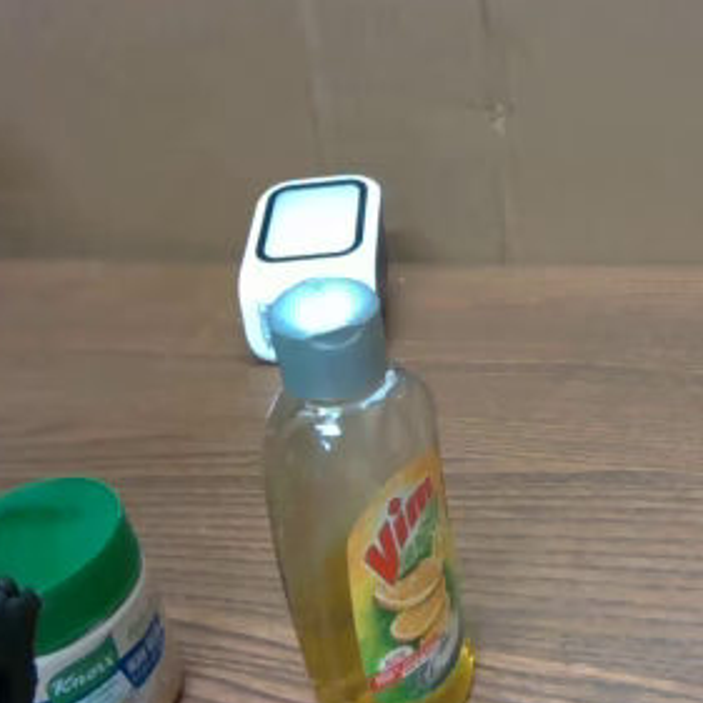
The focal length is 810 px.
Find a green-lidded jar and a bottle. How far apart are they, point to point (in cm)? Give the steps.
Green-lidded jar: at (51, 539), depth ≈ 25.7 cm
Bottle: at (361, 531), depth ≈ 22.8 cm
Offset across the image ≈ 10.3 cm
Depth offset = 25.7 - 22.8 = 2.9 cm
Total distance = √(offset across the image² + depth offset²) = √(10.3² + 2.9²) = 10.7 cm
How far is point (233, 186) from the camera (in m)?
0.691
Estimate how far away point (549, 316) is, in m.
0.557
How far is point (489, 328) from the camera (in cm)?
55.1
